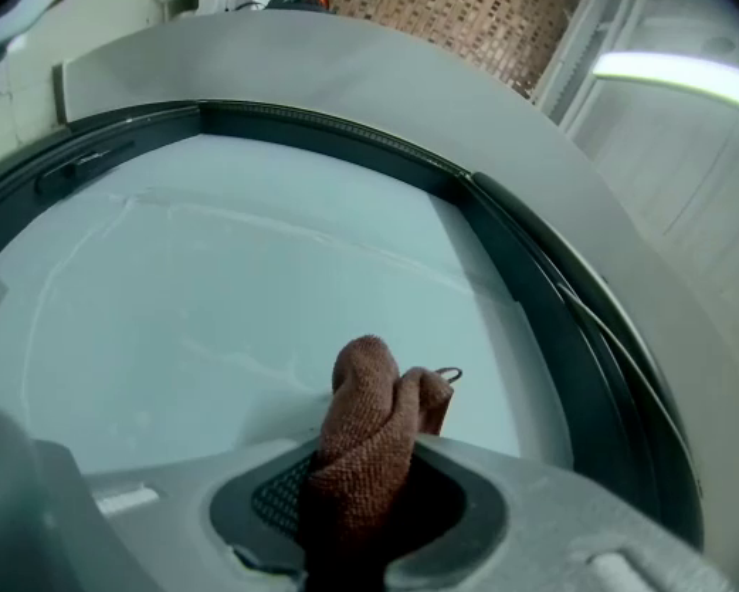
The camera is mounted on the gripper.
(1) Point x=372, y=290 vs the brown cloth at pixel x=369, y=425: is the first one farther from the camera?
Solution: Yes
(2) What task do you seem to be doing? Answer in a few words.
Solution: Wiping a pale surface
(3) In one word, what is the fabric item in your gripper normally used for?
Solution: Cleaning
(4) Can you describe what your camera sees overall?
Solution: A gripper at the bottom of the view is holding a bunched-up brown cloth with a small loop on it. Beyond it is a smooth, pale surface with faint streaks, bordered by a dark frame and a light grey surround. A brown tiled-looking patch and a bright light or reflection are visible near the top.
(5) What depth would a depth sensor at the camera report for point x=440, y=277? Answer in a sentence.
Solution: Measured from the camera, point x=440, y=277 is 25.5 cm away.
